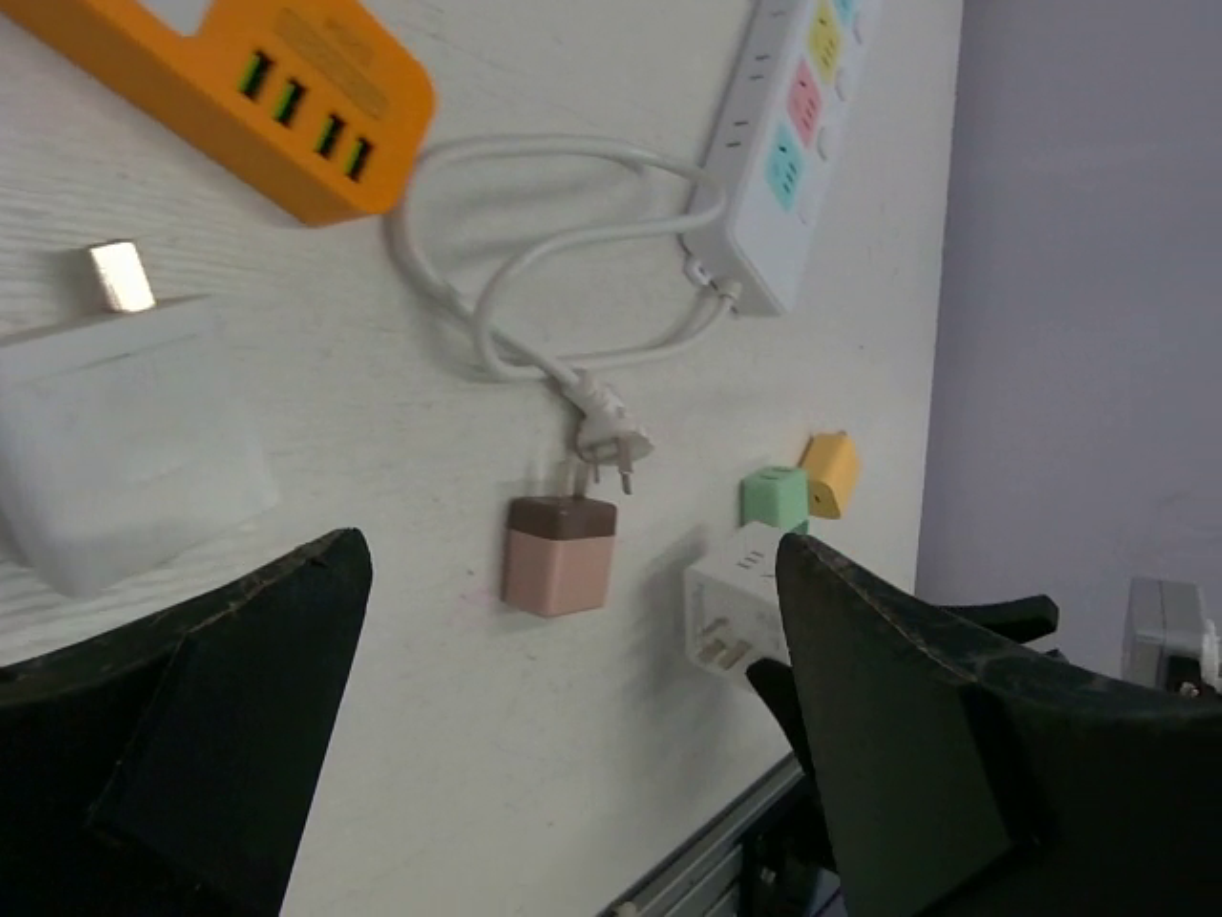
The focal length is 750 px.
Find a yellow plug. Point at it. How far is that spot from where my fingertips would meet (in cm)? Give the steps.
Where the fingertips would meet: pixel (569, 550), depth ≈ 14.9 cm
Yellow plug: pixel (829, 459), depth ≈ 49.9 cm
Ahead = object depth - fingertip depth = 49.9 - 14.9 = 35.0 cm
Right of the fingertips ≈ 16.0 cm
Down from the fingertips ≈ -2.1 cm
Total distance = sqrt(ahead^2 + right^2 + down^2) = sqrt(35.0^2 + 16.0^2 + (-2.1)^2) = 38.5 cm
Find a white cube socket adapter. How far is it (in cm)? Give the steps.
Pixel: (134, 459)
Edge pixels: (70, 325), (172, 556)
Apparent span = sqrt((172 - 70)^2 + (556 - 325)^2) = 253 px
Actual span ≈ 5.5 cm
Depth = focal length * actual span / apparent span = 750 * 5.5 / 253 = 16.3 cm
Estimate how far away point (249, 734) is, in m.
0.102
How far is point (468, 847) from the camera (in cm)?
30.9
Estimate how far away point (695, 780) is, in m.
0.452
